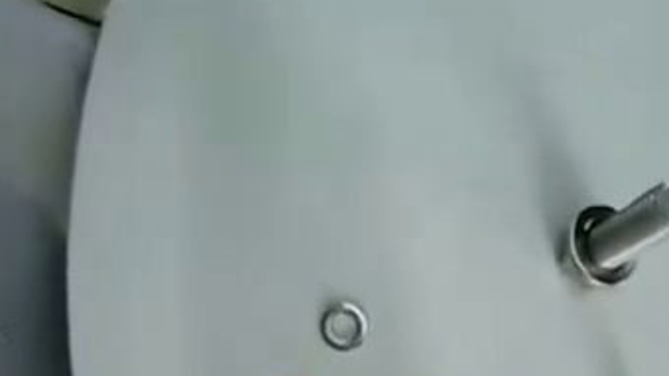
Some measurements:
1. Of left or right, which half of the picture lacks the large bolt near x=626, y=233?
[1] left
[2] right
1
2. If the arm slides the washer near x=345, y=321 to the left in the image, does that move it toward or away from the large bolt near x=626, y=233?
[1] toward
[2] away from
2
